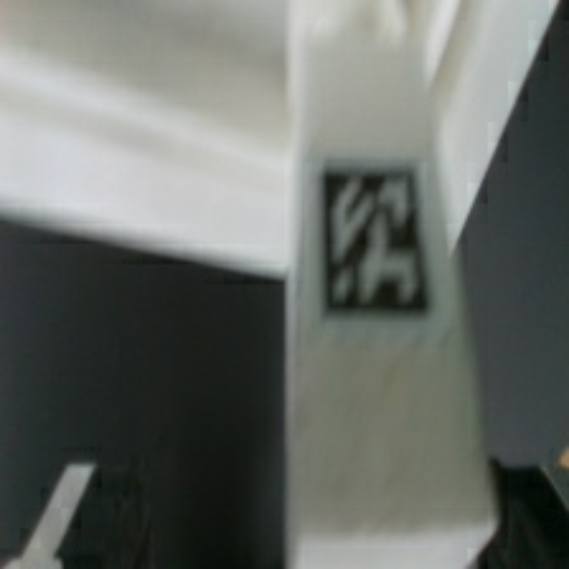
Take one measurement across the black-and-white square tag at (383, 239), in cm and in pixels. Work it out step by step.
True size ~ 1.9 cm
Opposite edges: (326, 241), (420, 238)
Size in the image = sqrt((420 - 326)**2 + (241 - 238)**2) = 94 px
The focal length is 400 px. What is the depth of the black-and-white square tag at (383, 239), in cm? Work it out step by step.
Distance from the camera = focal length * true size / size in the image = 400 * 1.9 / 94 = 8.1 cm
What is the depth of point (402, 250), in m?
0.080
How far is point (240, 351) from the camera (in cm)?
20.9
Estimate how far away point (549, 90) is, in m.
0.157
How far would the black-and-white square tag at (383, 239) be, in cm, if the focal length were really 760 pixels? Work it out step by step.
Distance from the camera = focal length * true size / size in the image = 760 * 1.9 / 94 = 15.4 cm
